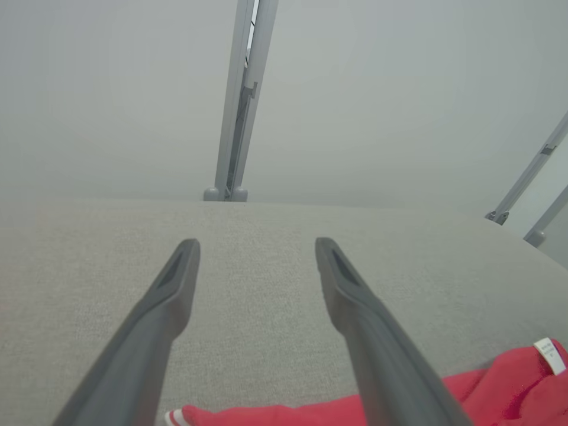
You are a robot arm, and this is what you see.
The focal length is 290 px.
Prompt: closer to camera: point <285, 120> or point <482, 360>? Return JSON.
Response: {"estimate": "point <482, 360>"}

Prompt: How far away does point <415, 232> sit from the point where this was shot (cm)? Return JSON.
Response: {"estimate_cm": 52.6}

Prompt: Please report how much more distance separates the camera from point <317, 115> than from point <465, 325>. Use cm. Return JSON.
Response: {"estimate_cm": 35.0}

